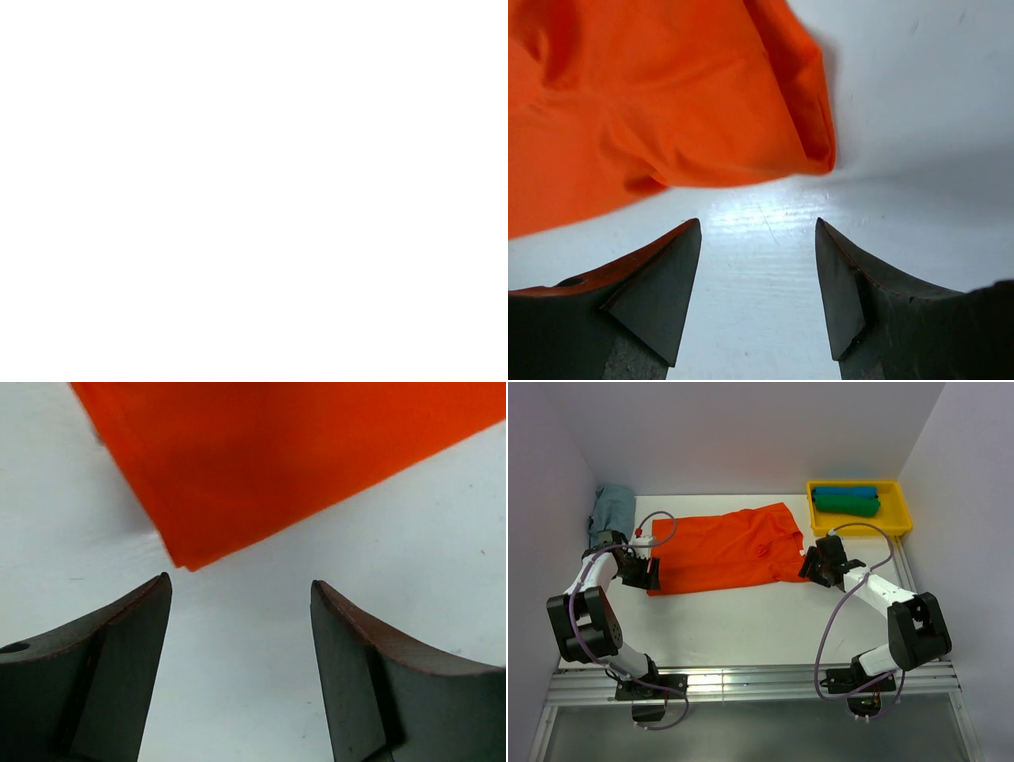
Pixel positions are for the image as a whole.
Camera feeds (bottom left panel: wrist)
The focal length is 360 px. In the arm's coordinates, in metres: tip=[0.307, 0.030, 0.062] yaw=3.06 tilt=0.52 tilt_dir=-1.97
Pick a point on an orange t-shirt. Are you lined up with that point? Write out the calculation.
Orange t-shirt: at (283, 422)
Going straight down, the gripper lands at: (228, 543)
Error right in the image ≈ 0.028 m
Error up in the image ≈ 0.061 m
Image right, in the arm's axes = (cos(yaw), sin(yaw)) = (cos(3.06), sin(3.06)) = (-0.997, 0.082)
Image up, in the arm's axes = (-sin(yaw), cos(yaw)) = (-0.082, -0.997)
Move = error right · image right + error up · image up = 0.028 · (-0.997, 0.082) + 0.061 · (-0.082, -0.997) = (-0.033, -0.059) m
Goal = tip + move = (0.307, 0.030) + (-0.033, -0.059) = (0.274, -0.029) m
Distance to move = √((-0.033)² + (-0.059)²) = 0.068 m
Lined up (within 0.02 m)? 0.068 ≥ 0.02, so no
